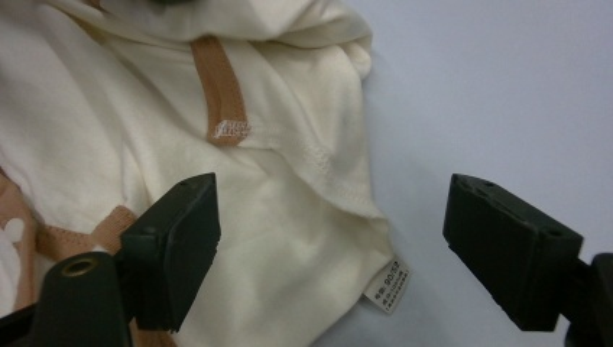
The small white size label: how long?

about 1.9 cm

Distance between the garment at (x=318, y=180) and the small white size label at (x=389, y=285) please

about 5.2 cm

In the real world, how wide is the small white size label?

about 1.2 cm

